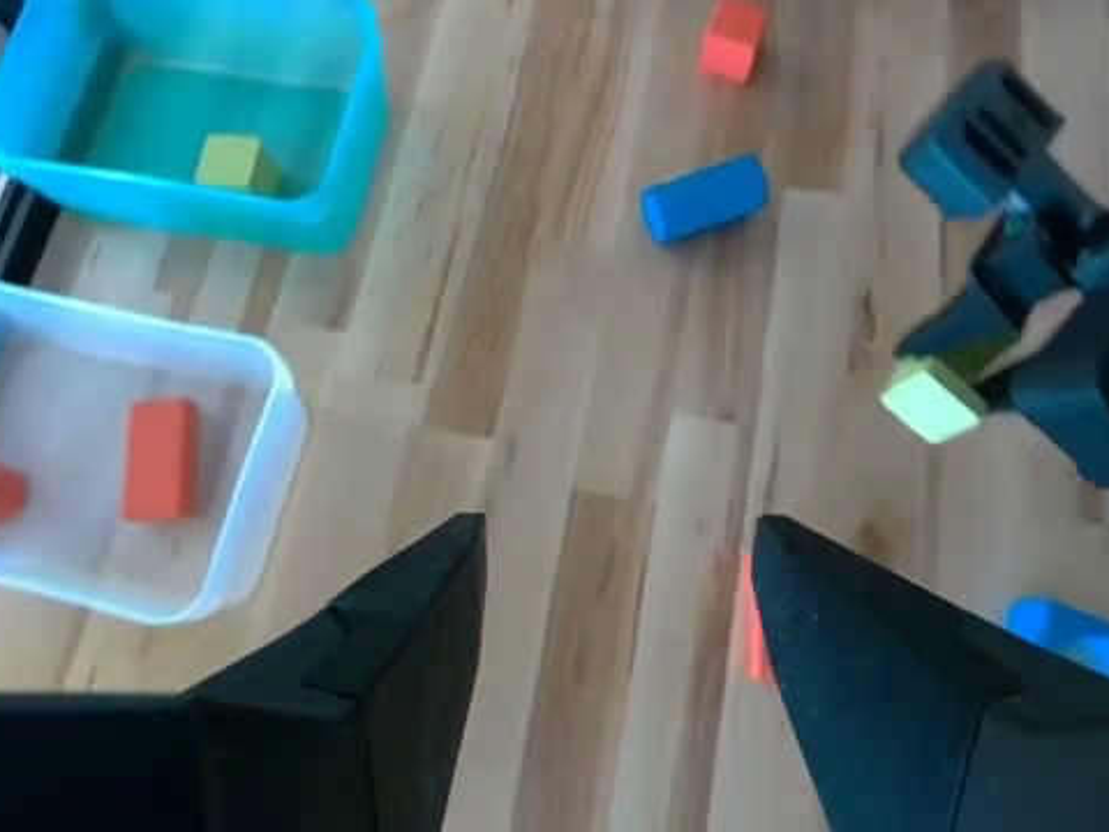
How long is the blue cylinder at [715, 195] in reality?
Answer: about 6.7 cm
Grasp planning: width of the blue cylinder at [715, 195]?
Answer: about 3.0 cm
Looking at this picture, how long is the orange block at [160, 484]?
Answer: about 6.0 cm
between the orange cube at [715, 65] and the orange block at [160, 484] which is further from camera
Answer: the orange cube
